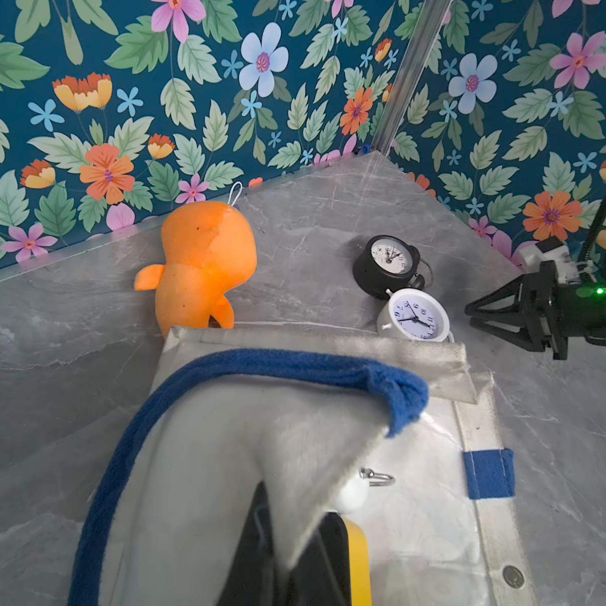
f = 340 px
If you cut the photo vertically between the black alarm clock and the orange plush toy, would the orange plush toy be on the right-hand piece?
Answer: no
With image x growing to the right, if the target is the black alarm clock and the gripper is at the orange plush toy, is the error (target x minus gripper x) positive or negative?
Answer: positive
